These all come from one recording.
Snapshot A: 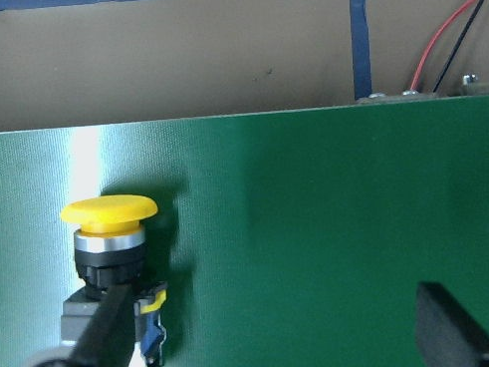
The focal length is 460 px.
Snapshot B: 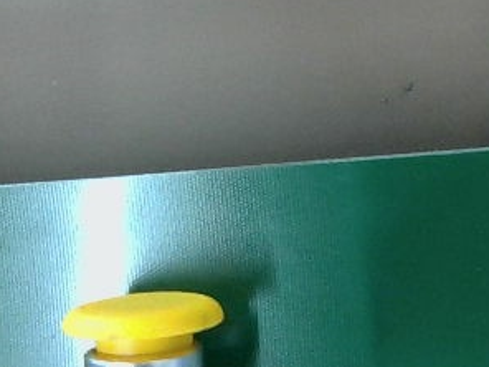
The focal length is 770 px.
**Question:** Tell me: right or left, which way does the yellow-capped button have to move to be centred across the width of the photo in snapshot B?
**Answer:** right

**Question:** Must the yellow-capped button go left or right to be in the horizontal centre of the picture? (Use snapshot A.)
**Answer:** right

